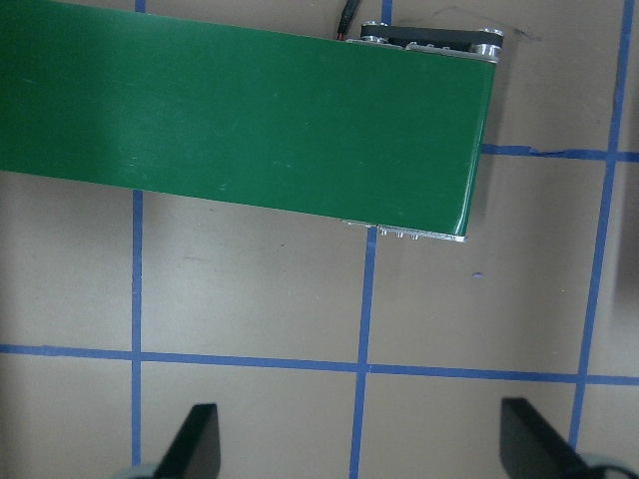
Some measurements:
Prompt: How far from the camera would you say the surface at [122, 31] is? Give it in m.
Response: 0.395

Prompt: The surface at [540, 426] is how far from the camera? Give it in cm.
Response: 12.4

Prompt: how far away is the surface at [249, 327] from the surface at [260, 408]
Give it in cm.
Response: 9.3

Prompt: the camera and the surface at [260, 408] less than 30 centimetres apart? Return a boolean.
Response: false

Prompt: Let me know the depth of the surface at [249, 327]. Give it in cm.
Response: 49.8

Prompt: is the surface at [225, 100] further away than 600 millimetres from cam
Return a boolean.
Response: false

